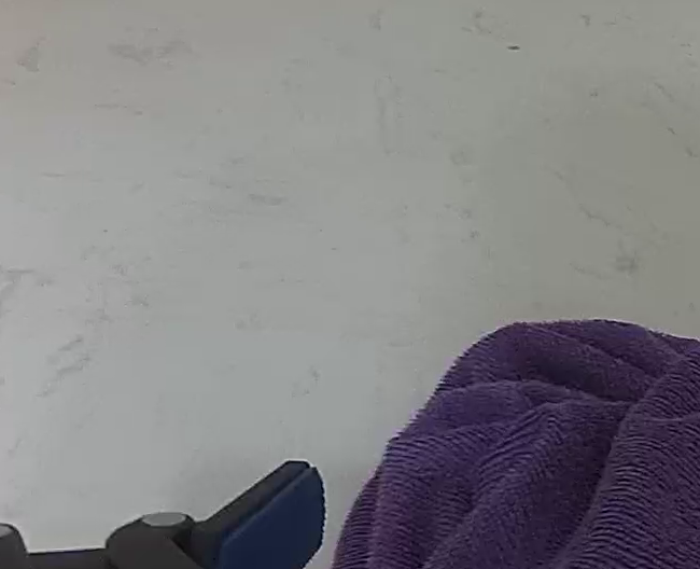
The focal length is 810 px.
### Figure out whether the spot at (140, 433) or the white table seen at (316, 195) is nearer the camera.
spot at (140, 433)

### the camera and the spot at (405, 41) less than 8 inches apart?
no

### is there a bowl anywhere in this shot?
No, there's no bowl in view.

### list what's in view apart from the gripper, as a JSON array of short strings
["purple ribbed cloth", "white marbled surface"]

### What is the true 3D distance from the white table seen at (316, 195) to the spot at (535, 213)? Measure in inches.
3.4

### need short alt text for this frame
Gripper beside crumpled purple cloth

